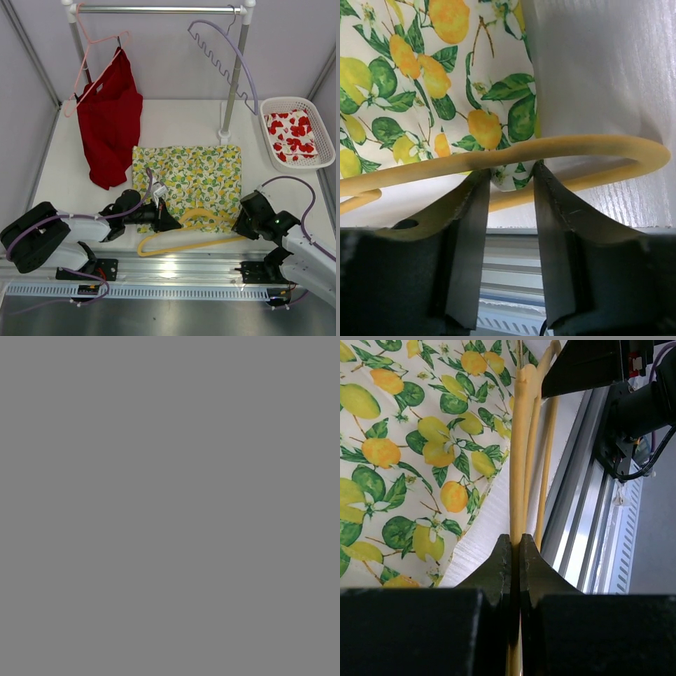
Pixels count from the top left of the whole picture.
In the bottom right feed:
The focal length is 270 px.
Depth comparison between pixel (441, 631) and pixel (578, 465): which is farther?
pixel (578, 465)
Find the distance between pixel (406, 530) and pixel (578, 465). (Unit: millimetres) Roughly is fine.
225
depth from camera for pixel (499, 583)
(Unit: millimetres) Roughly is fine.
83
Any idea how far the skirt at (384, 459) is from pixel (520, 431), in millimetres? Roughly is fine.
100
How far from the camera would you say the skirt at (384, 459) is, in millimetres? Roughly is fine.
178
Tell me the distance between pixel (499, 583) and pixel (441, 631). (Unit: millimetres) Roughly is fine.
53
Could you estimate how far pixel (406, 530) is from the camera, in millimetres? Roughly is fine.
176
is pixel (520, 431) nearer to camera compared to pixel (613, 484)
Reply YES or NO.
YES.
